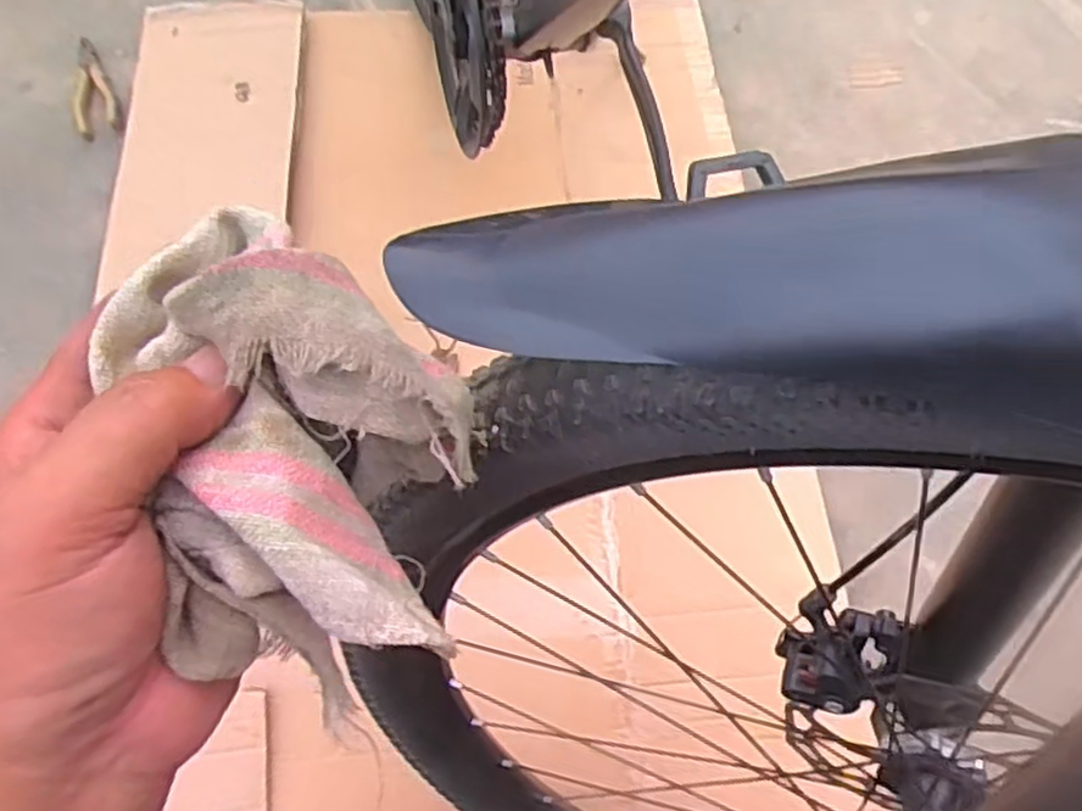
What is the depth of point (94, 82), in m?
0.99
